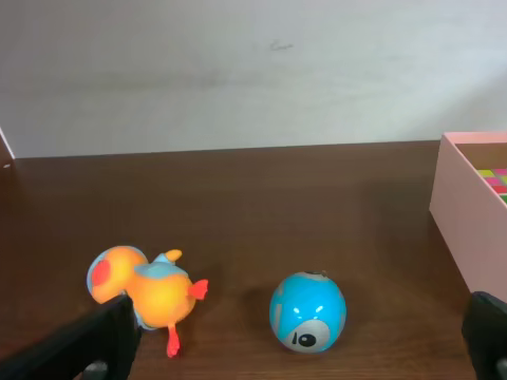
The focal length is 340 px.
Q: Measure the width of the ball at column 308, row 301 from the image.
A: 5.6 centimetres.
Q: Roughly how far is the ball at column 308, row 301 from the orange toy at column 156, row 284 in the actual scene?
A: 12.5 centimetres.
